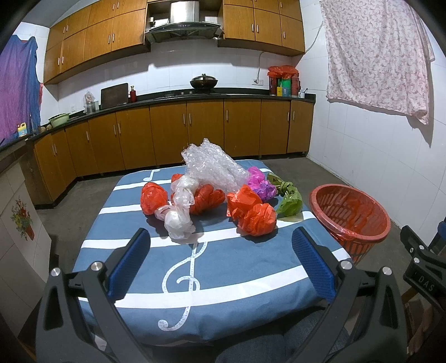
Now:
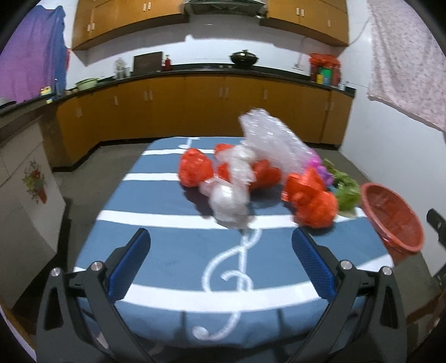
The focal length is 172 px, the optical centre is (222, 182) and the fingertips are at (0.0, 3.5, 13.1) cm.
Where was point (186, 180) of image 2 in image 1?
[146, 209]
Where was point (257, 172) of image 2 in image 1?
[199, 196]
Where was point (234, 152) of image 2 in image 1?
[179, 182]
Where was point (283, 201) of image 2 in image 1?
[228, 216]
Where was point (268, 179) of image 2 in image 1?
[212, 200]
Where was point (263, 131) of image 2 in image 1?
[198, 164]
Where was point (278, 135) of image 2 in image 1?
[217, 162]
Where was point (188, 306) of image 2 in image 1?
[152, 305]
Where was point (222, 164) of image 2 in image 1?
[172, 193]
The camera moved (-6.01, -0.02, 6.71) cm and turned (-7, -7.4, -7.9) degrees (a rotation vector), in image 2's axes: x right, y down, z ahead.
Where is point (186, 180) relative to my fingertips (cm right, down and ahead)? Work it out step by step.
Match in image 1: (146, 209)
Lens distortion: too large to triangulate
Depth by eye: about 30.3 cm
Right of the camera = (x - centre x) * depth / focal length = (186 - 222) * 30.3 / 172 = -6.3 cm
Down from the camera = (y - centre y) * depth / focal length = (180 - 182) * 30.3 / 172 = -0.4 cm
From the fingertips = (right, down, depth) - fingertips = (-6.3, -0.4, 30.3) - (0.0, 3.5, 13.1) = (-6.3, -3.9, 17.2) cm
Between the fingers? no
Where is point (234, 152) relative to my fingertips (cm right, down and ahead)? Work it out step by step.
Match in image 1: (179, 182)
Lens distortion: small
Without the rotation = (179, 182) rotated by (7, 7.4, 7.9) degrees = (203, 157)
Parallax in x = 203 - 234 = -31 px
Pixels from centre = 203 - 222 = -19 px
Depth = (focal length * move right - pixels from centre * move ahead) / parallax = (172 * (-6.01) - (-19) * 6.71) / (-31) = (-1033.72 - (-127.49)) / (-31) = -906.23 / (-31) = 29.2 cm
Right of the camera: about 2.2 cm
Down from the camera: about -5.1 cm
From the fingertips = (right, down, depth) - fingertips = (2.2, -5.1, 29.2) - (0.0, 3.5, 13.1) = (2.2, -8.6, 16.1) cm
Between the fingers? no
